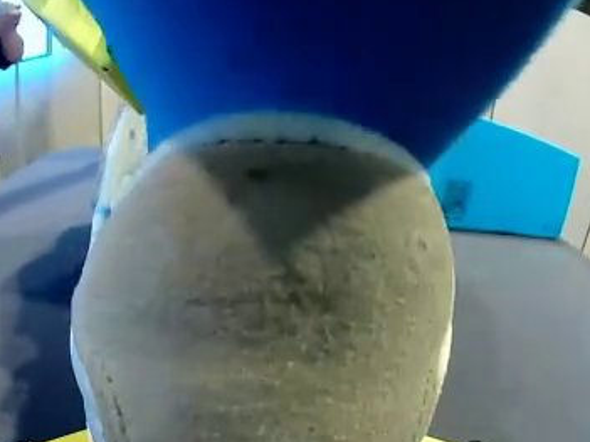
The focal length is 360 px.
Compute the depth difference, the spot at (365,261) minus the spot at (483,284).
-23.0 cm
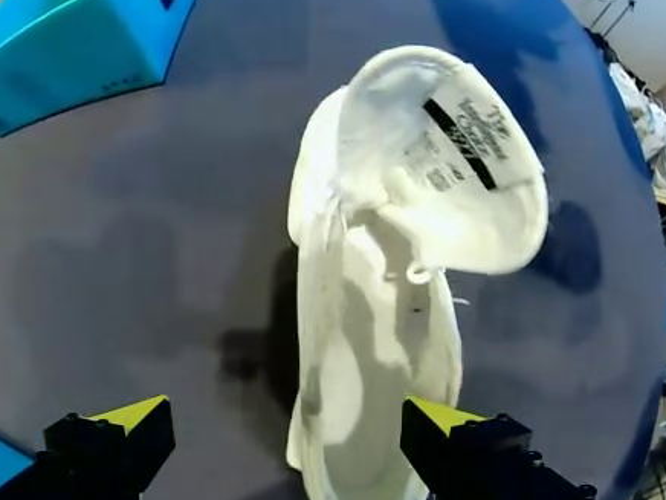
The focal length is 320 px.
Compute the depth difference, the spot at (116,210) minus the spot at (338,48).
-4.5 cm
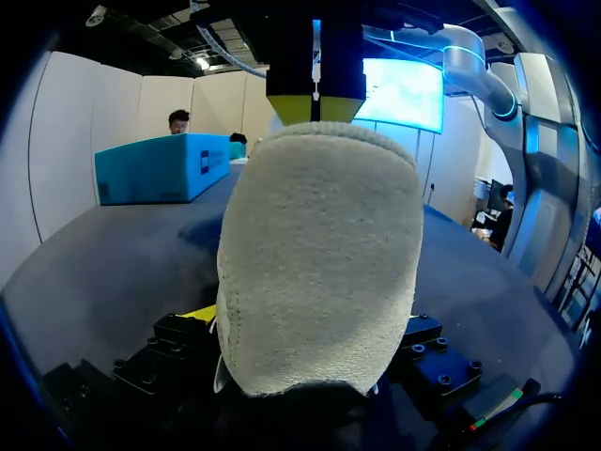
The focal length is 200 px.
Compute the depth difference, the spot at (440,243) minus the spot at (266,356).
23.5 cm
